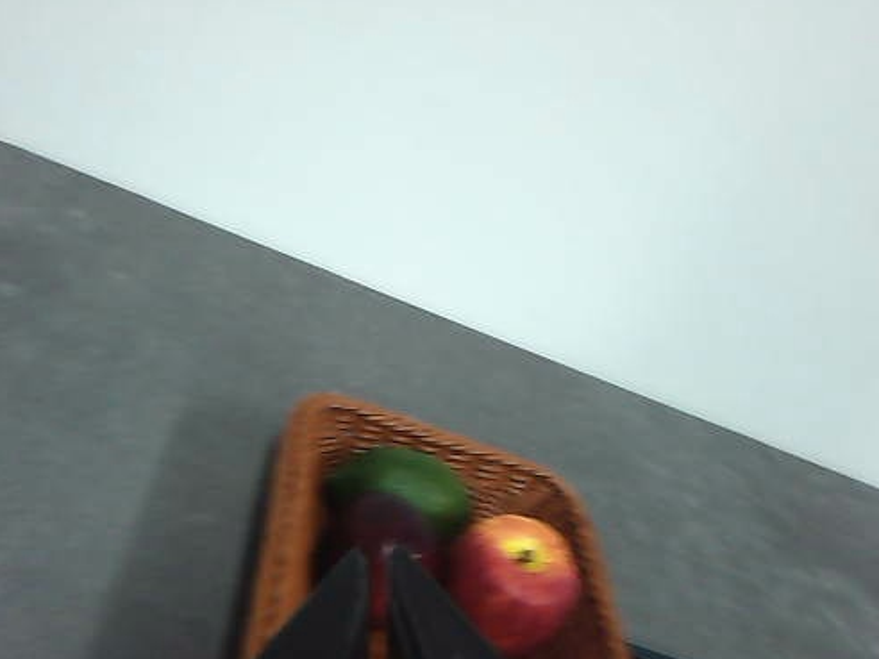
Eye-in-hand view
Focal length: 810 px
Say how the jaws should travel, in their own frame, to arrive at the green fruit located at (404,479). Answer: right by 1.4 centimetres, down by 13.7 centimetres, forward by 29.5 centimetres
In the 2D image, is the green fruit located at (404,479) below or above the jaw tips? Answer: above
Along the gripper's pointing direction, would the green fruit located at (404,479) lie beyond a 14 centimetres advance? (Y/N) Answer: Y
